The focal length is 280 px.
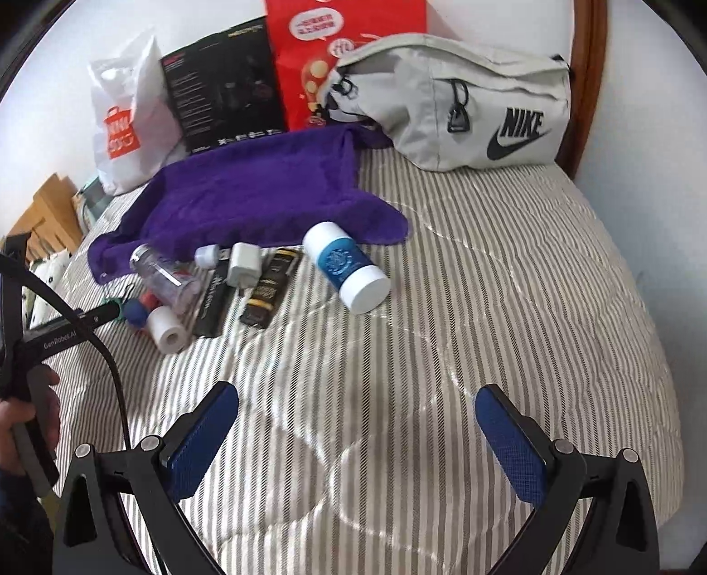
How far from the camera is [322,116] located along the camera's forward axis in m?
0.381

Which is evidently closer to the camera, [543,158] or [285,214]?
[285,214]

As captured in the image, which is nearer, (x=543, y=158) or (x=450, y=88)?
(x=450, y=88)

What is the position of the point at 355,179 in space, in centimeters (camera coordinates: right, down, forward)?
(0.1, -11.0, 26.8)

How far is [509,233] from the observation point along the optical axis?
25.0 cm

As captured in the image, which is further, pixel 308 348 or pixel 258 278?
pixel 258 278

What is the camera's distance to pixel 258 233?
243 millimetres

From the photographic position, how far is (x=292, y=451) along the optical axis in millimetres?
154

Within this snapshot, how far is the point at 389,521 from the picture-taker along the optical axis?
0.395 feet

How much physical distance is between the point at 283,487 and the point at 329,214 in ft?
0.685

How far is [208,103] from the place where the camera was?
0.363 metres

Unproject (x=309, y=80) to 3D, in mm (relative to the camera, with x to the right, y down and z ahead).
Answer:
(-67, -313, 332)

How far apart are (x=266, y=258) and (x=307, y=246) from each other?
5.4 cm

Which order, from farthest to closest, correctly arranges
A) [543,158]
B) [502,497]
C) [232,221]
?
[543,158] → [232,221] → [502,497]

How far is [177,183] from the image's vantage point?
368 mm

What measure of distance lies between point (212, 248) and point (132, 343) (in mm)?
128

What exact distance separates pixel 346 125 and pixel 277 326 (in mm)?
287

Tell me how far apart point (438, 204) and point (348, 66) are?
0.214 m

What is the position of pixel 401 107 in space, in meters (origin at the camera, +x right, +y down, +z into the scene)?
(0.057, -0.219, 0.283)

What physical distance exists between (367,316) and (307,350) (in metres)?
0.051

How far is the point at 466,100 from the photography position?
0.780ft

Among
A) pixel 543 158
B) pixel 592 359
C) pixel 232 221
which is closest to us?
pixel 592 359

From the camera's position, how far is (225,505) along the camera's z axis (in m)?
0.127
